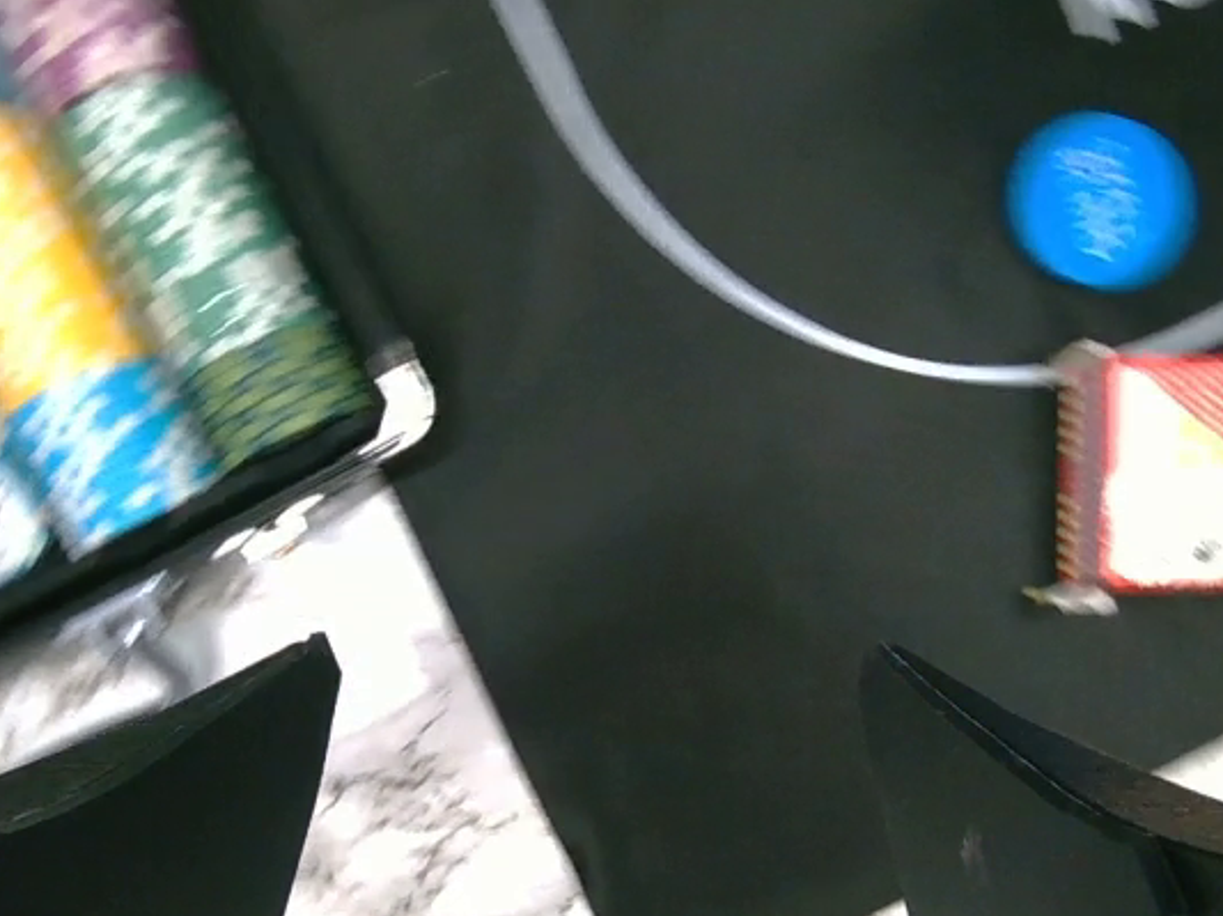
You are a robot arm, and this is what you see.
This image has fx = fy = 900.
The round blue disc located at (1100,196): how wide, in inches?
2.4 inches
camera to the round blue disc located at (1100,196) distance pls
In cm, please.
26.5 centimeters
